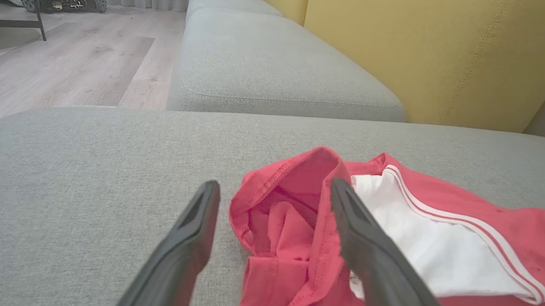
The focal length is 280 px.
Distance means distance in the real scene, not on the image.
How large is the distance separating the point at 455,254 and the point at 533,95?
0.712m

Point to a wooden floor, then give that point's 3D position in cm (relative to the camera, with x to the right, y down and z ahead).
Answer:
[22,71], at (-121.1, -39.5, 132.3)

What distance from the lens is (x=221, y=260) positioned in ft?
0.651

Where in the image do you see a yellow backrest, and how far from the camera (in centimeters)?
(445, 31), 64.1 centimeters

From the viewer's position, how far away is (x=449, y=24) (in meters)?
0.631

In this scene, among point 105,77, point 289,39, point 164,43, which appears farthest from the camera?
point 164,43

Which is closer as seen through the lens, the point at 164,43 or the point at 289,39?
the point at 289,39

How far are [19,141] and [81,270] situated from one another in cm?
21.4

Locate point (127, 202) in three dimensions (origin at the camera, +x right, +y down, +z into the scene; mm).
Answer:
(-122, 42, 234)

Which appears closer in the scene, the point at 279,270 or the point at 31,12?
the point at 279,270

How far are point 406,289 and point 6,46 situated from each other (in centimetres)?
228.6

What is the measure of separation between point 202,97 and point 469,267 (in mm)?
508

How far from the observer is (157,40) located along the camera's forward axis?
210.7 centimetres

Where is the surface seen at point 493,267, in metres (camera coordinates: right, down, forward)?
(0.147, 0.076, 0.178)

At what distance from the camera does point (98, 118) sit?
36.3cm

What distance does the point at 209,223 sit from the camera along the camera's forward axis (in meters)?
0.087

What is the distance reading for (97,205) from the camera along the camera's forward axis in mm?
228

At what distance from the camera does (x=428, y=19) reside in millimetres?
691

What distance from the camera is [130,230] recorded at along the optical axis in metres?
0.210
